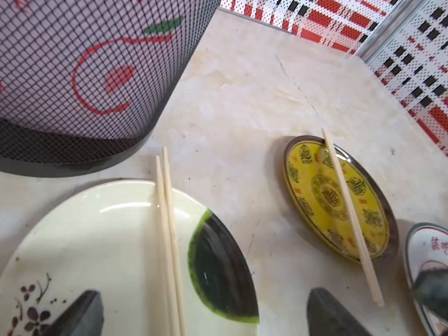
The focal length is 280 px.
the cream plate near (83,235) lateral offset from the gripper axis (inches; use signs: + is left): 3
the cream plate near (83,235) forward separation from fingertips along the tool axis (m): 0.07
